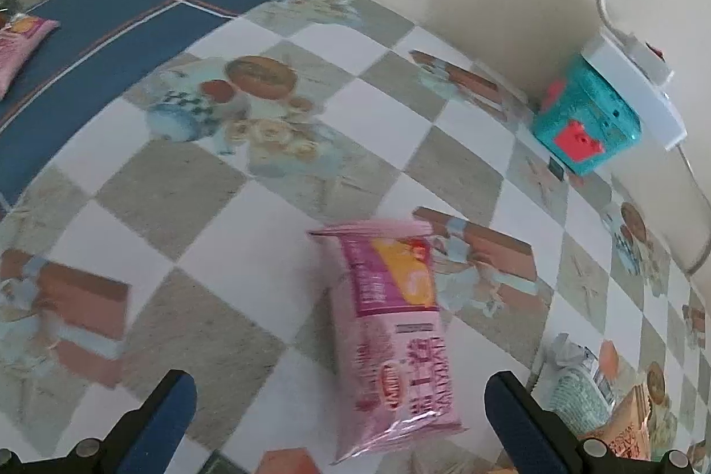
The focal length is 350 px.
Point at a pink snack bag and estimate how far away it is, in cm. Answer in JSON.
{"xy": [391, 333], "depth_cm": 13.2}
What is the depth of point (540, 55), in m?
0.251
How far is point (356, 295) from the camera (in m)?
0.137
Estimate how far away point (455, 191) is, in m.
0.213
